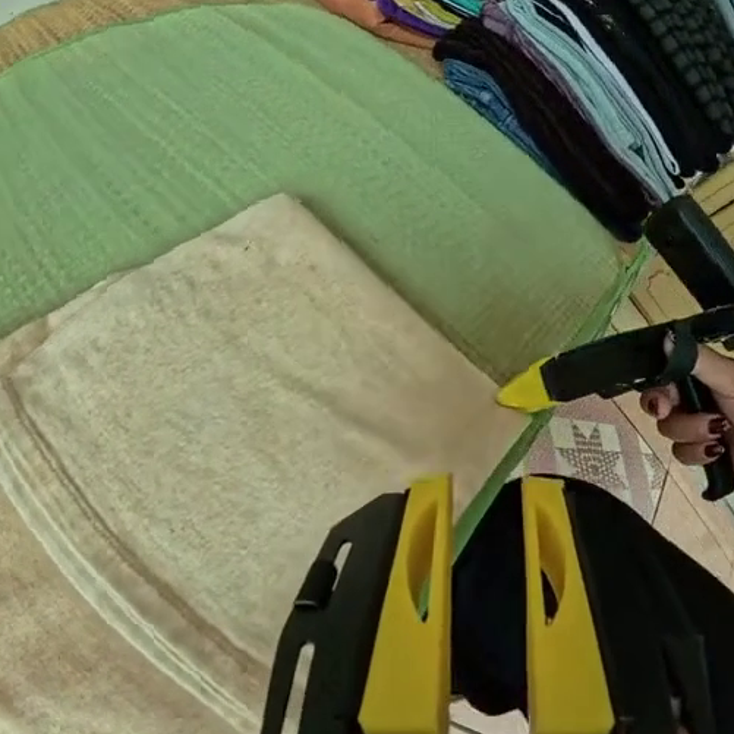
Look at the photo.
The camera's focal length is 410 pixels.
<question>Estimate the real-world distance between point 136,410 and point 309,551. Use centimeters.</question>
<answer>My estimate is 12.1 centimeters.</answer>
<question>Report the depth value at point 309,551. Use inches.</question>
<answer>Maybe 7.8 inches.</answer>
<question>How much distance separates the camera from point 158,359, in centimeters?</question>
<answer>Its depth is about 23.2 centimeters.</answer>
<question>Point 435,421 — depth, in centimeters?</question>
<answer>I'd estimate 25.8 centimeters.</answer>
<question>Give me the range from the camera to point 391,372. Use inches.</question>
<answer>10.6 inches or so.</answer>
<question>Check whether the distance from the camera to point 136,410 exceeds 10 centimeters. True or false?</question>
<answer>true</answer>
